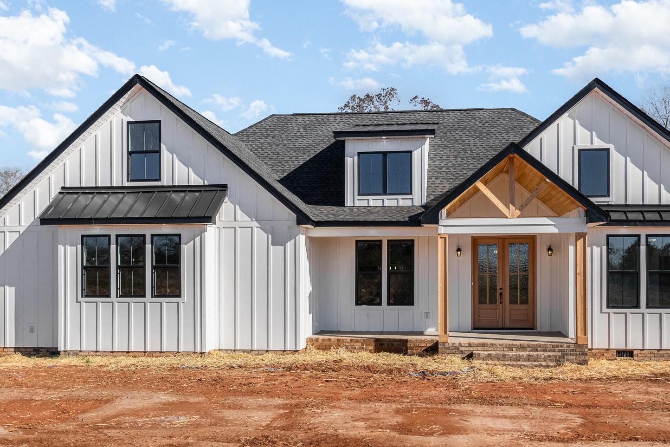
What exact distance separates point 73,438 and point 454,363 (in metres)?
7.33

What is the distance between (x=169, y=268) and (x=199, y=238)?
1.03 m

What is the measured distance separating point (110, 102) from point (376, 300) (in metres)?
7.93

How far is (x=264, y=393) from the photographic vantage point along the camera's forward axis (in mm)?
10010

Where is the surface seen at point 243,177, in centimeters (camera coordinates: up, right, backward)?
(106, -211, -1380)

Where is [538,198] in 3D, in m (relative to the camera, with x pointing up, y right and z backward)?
(0.60, 4.98, -13.87)

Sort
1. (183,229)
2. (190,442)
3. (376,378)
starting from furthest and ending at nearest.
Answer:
(183,229) > (376,378) > (190,442)

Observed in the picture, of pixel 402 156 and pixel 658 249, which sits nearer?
pixel 658 249

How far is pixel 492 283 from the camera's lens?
14495 mm

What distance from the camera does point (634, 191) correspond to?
42.8 ft

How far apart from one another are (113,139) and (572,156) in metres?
10.9

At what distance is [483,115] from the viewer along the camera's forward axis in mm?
18028

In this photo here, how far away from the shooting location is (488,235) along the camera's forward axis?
13865mm

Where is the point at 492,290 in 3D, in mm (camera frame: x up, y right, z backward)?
(-1716, 4022, -14482)

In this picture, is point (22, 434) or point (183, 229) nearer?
point (22, 434)

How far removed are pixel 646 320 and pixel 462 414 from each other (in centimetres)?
667

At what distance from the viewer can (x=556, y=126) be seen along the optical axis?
13.5 metres

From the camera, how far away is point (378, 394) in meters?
9.77

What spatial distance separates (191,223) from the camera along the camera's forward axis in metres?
13.2

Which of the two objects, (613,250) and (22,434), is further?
(613,250)

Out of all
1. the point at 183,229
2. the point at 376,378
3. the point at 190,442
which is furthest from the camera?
the point at 183,229

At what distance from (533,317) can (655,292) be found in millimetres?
2921

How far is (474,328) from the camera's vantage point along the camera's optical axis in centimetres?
1443
